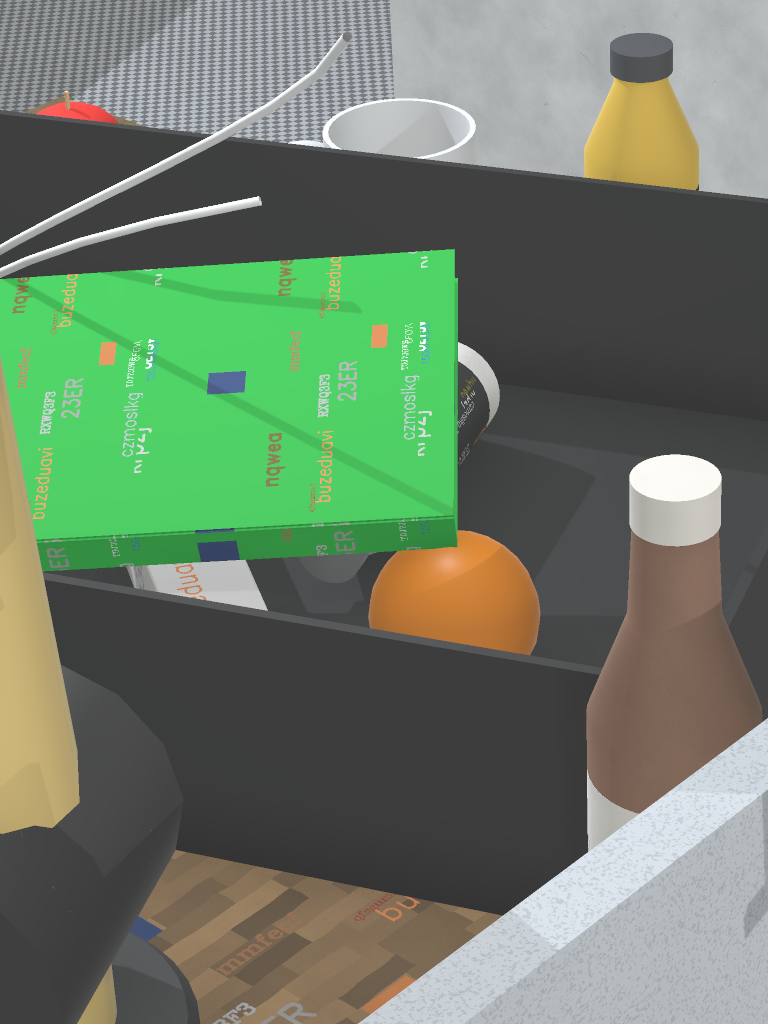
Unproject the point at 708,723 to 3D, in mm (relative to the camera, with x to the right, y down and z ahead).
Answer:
(108, 70, 1002)

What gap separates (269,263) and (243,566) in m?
0.15

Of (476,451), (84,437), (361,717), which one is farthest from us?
(476,451)

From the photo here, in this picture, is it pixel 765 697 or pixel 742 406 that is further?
pixel 742 406

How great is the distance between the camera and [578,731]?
1098 millimetres

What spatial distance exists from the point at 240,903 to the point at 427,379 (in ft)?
0.83

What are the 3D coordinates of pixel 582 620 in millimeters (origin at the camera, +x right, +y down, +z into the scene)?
(87, 48, 1324)

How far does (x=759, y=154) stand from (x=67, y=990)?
1.06m

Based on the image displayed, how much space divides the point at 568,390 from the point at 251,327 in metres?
0.23

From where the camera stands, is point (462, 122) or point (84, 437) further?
point (462, 122)

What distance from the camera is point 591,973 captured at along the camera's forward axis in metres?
0.78

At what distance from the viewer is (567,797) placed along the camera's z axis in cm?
111.5

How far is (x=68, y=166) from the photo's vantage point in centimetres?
153.9

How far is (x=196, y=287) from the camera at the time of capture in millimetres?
1350

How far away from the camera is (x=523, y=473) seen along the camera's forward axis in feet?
4.71

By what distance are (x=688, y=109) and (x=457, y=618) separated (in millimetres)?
774

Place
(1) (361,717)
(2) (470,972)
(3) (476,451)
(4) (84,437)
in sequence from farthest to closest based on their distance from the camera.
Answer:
(3) (476,451) → (4) (84,437) → (1) (361,717) → (2) (470,972)

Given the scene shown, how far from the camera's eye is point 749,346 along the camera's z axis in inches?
57.06

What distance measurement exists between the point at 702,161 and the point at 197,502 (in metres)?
0.77

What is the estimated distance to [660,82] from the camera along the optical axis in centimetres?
142.8

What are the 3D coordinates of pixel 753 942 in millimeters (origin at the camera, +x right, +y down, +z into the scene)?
(103, 120, 837)

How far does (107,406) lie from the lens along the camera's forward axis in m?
1.30

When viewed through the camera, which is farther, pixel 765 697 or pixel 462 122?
pixel 462 122
